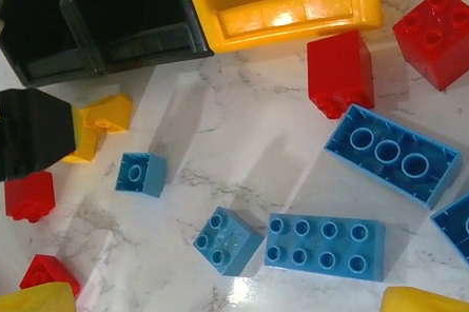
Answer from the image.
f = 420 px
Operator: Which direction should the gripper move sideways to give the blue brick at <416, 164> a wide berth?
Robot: left
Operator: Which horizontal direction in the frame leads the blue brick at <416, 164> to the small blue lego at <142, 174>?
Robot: left
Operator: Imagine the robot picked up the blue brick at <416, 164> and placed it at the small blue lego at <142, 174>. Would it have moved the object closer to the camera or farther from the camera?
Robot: farther
